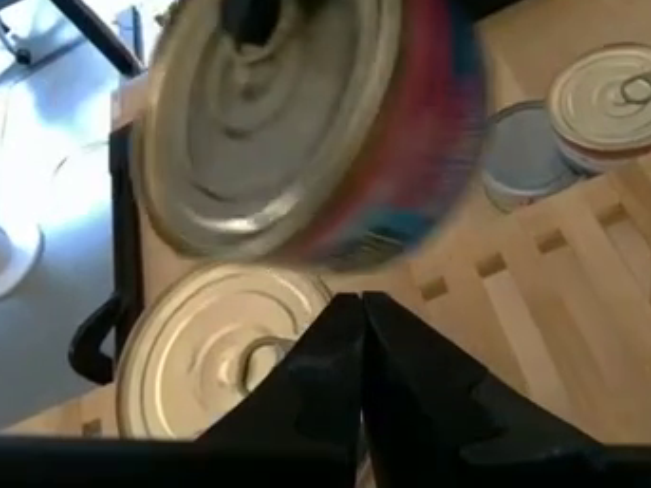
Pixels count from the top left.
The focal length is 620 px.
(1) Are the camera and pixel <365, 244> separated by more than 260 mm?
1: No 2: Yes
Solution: 1
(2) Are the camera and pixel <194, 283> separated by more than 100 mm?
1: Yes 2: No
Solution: 1
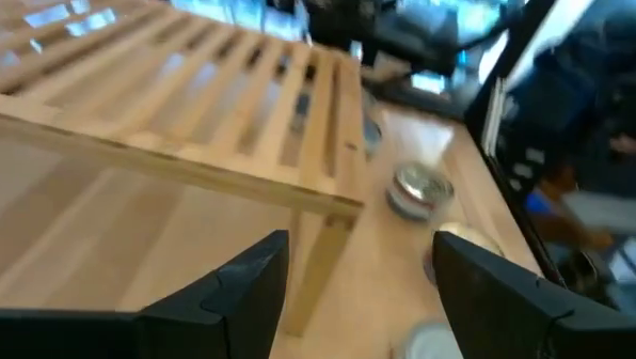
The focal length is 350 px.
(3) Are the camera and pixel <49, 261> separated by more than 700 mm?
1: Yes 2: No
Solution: 2
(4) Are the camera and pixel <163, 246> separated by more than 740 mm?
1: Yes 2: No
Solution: 2
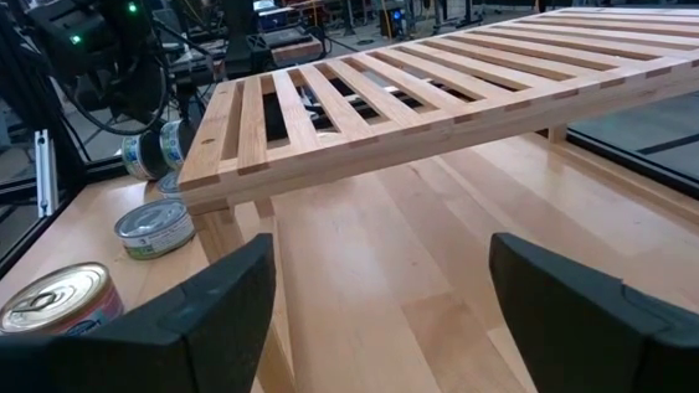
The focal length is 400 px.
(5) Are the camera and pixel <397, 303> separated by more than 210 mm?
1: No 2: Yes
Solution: 2
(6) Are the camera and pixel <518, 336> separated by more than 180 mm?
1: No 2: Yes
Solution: 1
